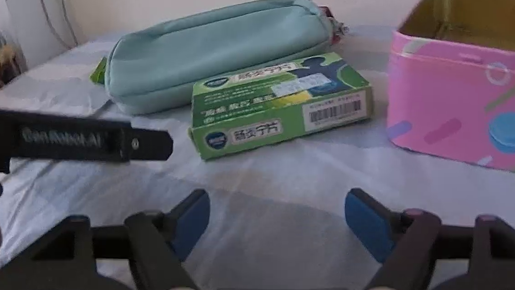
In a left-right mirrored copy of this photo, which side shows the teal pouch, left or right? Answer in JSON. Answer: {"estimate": "right"}
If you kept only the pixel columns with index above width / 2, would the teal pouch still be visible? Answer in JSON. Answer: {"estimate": "no"}
